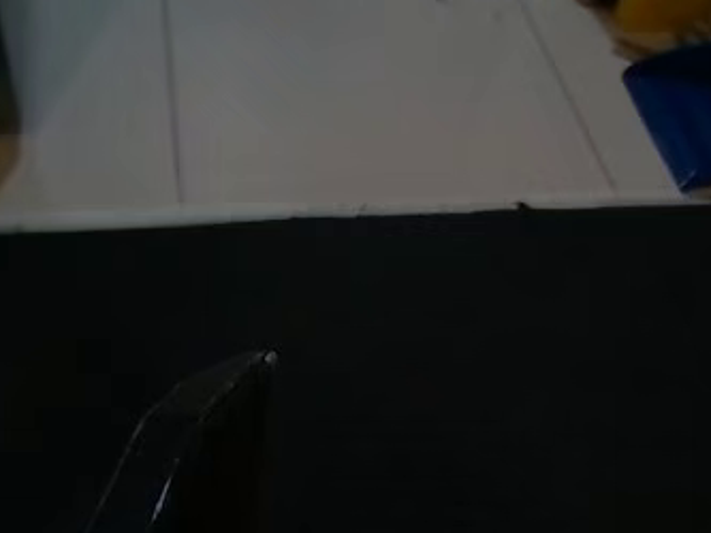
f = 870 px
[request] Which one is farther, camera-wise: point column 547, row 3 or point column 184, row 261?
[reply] Point column 547, row 3
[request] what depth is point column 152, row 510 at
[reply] About 3.1 inches
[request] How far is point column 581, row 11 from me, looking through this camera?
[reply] About 57.3 inches
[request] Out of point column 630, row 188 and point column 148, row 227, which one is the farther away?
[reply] Point column 630, row 188
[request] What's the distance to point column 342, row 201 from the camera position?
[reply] About 43.0 inches
